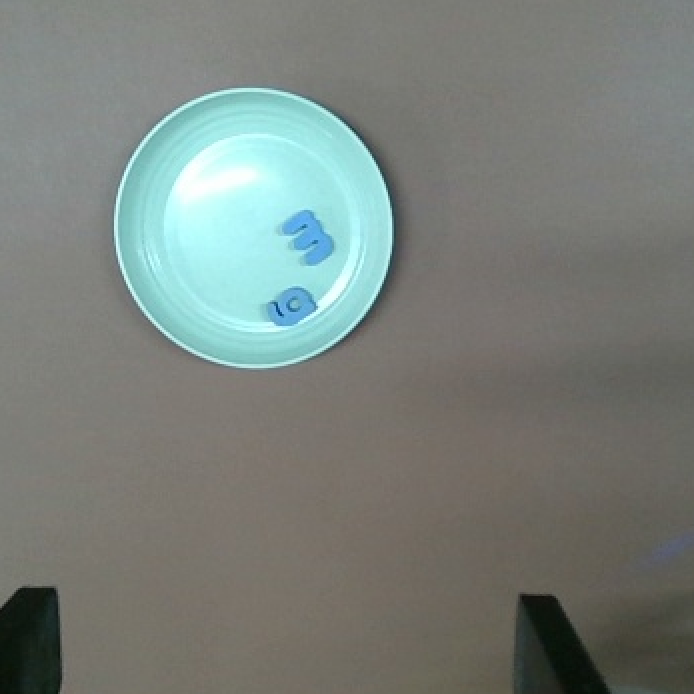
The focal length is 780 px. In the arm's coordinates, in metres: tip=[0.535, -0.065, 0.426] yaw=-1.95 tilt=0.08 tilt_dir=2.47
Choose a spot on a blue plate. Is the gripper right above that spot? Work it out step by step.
Blue plate: pixel (255, 223)
Where the gripper would land: (337, 332)
Gap right in the picture ≈ -0.059 m
Gap up in the picture ≈ 0.080 m
Picture right, in the arm's axes = (cos(yaw), sin(yaw)) = (cos(-1.95), sin(-1.95)) = (-0.370, -0.929)
Picture up, in the arm's axes = (-sin(yaw), cos(yaw)) = (0.929, -0.370)
Move = gap right * picture right + gap up * picture up = -0.059 * (-0.370, -0.929) + 0.080 * (0.929, -0.370) = (0.096, 0.025) m
Target = tip + move = (0.535, -0.065) + (0.096, 0.025) = (0.631, -0.040) m
Distance to move = sqrt(0.096^2 + 0.025^2) = 0.099 m
Lined up (within 0.02 m)? 0.099 >= 0.02, so no
